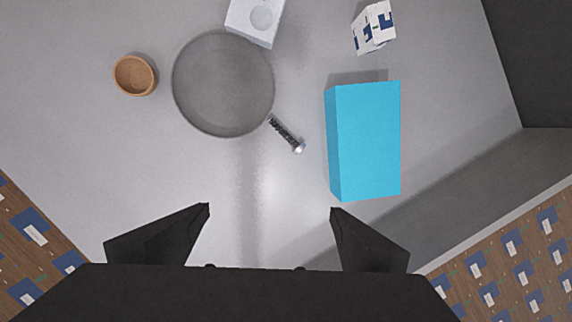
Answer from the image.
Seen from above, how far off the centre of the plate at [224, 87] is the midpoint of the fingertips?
17 cm.
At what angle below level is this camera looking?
79 degrees.
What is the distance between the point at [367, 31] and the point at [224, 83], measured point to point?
33 cm.
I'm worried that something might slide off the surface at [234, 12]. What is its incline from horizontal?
0 degrees.
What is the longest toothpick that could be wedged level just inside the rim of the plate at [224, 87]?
22 cm.
